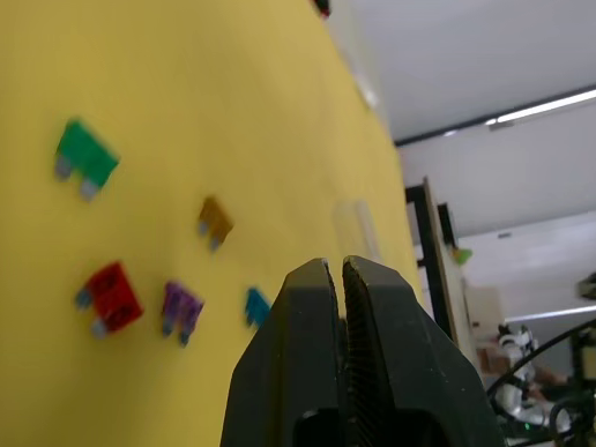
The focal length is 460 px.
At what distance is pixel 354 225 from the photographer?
1.281 feet

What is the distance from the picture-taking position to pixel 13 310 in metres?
0.113

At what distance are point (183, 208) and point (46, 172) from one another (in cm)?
6.6

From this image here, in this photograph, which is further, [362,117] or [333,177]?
[362,117]

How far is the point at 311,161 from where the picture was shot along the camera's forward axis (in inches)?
14.76

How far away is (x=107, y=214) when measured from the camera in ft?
0.501

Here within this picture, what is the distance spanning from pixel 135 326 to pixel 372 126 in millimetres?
567

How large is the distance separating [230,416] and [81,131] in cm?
11.3

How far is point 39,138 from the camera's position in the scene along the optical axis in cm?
13.6

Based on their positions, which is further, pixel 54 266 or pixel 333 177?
pixel 333 177

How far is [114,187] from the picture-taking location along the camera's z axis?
159mm

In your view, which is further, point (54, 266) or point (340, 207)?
point (340, 207)

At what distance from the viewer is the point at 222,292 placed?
0.204 meters

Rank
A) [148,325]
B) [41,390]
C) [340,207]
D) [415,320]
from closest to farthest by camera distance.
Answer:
[415,320] → [41,390] → [148,325] → [340,207]

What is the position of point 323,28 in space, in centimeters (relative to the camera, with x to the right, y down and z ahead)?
(3.1, -23.9, 55.6)

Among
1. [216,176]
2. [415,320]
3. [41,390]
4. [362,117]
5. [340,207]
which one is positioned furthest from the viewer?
[362,117]

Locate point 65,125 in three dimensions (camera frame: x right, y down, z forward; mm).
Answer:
(-76, -32, 147)

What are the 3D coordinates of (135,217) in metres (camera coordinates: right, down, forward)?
(-0.060, -0.002, 0.165)

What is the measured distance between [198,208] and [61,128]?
72 mm

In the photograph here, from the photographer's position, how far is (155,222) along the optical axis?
0.175 metres

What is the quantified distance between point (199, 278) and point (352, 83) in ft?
1.601

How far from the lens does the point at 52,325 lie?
122 mm

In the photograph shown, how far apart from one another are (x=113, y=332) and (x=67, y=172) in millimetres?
51
